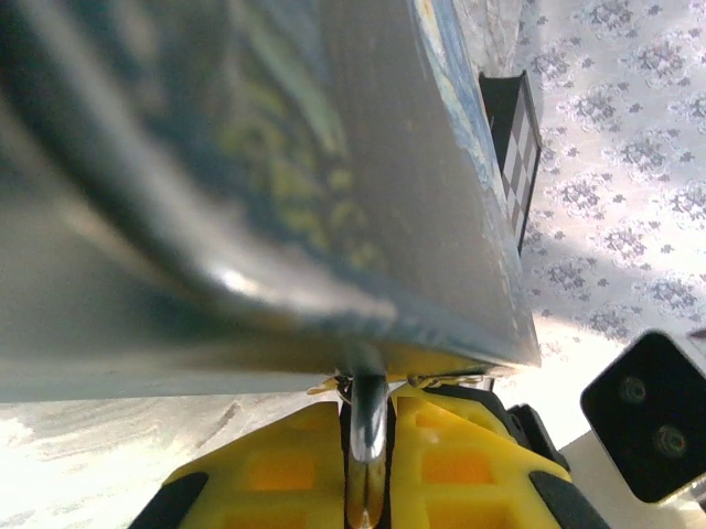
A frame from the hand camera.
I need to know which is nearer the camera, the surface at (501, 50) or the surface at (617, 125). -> surface at (501, 50)
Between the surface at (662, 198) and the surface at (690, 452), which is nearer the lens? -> surface at (690, 452)
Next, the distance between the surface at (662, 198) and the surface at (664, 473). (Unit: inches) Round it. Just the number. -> 20
